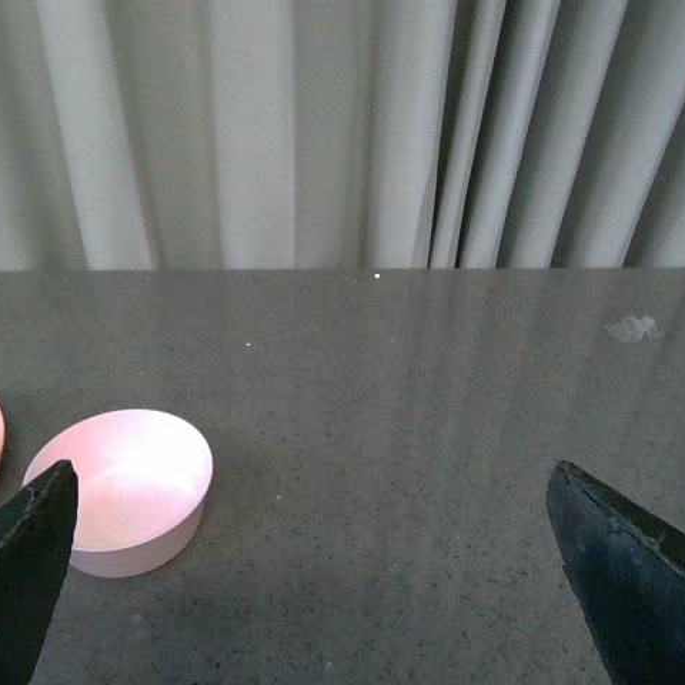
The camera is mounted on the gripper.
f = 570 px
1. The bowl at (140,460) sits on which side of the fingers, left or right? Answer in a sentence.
Aligning the TCP with the bowl at (140,460) requires a shift to the left.
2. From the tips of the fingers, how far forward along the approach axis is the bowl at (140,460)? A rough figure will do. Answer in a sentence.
Moving straight along its axis, the tool tip reaches the level of the bowl at (140,460) after 10 inches.
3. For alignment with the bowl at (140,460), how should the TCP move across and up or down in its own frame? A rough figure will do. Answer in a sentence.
The alignment correction needed for the bowl at (140,460) in the end effector's frame is 4 inches left and 8 inches down.
